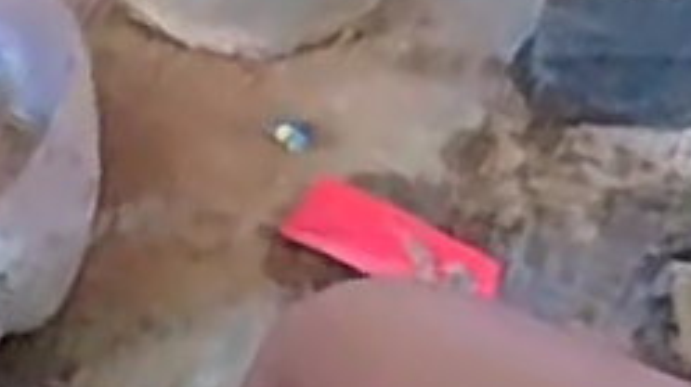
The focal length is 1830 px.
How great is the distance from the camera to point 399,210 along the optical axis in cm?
91.3

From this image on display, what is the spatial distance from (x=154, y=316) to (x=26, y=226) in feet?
0.35

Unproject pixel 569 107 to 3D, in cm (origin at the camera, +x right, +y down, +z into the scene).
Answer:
(11.3, -4.3, 94.1)

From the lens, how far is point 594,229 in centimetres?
91.4

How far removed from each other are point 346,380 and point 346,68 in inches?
14.24

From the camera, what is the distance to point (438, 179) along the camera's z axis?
0.93 meters

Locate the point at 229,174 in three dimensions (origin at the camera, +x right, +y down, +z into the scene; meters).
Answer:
(-0.059, -0.010, 0.926)

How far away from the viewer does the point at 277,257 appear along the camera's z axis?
2.888 ft

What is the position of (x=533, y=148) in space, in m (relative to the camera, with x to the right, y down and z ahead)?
(0.096, -0.023, 0.945)

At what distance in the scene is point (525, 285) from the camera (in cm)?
88.4

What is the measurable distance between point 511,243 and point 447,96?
10.0cm

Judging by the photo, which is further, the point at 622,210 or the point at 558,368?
the point at 622,210

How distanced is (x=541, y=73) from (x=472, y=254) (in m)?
0.10

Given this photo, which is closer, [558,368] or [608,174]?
[558,368]

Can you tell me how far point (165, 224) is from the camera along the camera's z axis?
911 mm

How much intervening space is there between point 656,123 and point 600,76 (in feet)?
0.16

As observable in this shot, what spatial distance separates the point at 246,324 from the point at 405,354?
0.23m

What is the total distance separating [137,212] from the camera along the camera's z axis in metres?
0.91

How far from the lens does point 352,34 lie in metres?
0.99

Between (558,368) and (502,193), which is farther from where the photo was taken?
(502,193)

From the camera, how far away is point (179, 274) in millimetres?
889
